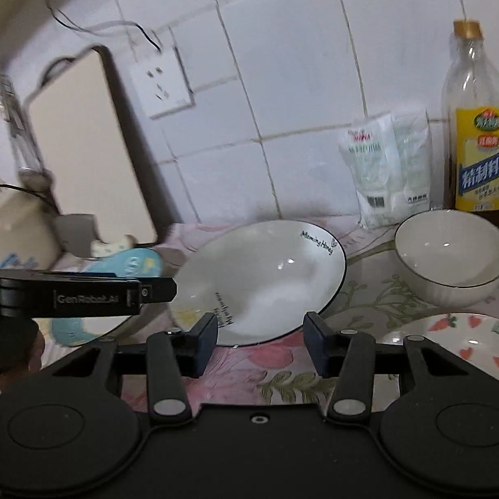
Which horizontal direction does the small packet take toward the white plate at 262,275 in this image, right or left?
left
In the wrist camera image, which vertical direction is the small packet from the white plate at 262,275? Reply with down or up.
up
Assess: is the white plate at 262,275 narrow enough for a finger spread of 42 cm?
yes
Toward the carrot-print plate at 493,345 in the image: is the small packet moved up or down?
down
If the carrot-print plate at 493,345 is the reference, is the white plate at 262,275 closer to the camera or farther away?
farther
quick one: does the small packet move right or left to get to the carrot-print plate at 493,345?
right
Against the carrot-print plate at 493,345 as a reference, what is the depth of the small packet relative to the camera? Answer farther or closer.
farther
